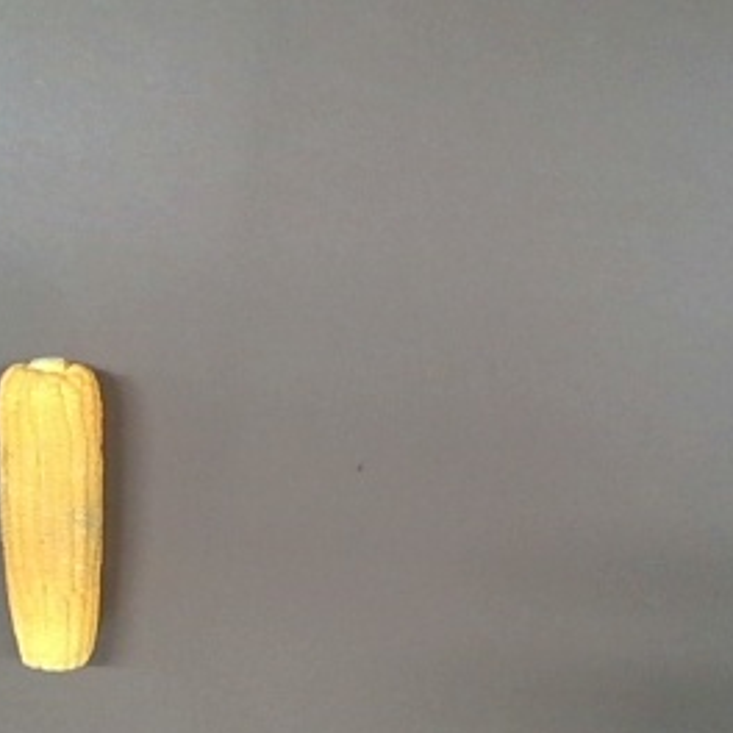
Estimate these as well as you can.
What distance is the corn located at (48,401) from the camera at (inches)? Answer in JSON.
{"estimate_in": 20.1}
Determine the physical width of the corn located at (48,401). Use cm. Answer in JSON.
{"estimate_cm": 4.8}
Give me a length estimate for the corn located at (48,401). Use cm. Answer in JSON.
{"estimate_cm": 15.4}
